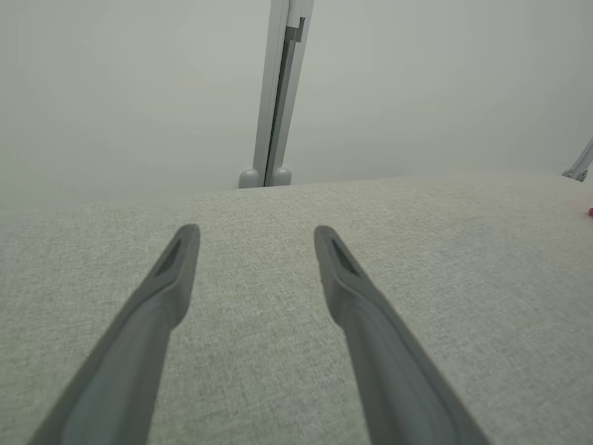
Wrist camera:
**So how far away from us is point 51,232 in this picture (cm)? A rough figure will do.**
About 19 cm

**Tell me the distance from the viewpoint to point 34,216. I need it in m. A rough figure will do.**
About 0.20 m

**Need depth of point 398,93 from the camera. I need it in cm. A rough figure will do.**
About 61 cm

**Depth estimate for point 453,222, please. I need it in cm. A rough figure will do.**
About 27 cm

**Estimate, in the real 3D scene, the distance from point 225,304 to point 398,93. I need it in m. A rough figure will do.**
About 0.59 m

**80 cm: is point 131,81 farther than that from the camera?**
No

